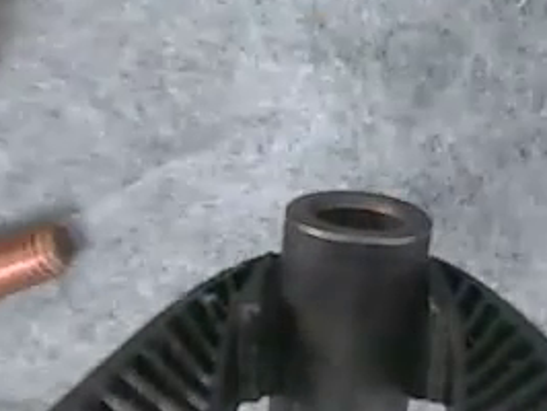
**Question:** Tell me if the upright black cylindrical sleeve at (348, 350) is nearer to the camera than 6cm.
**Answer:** no

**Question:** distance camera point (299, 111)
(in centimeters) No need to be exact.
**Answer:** approximately 16cm

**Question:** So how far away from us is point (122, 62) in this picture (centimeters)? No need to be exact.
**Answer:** approximately 16cm

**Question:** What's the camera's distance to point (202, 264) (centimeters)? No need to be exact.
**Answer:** approximately 17cm

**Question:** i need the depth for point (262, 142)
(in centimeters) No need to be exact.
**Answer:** approximately 16cm

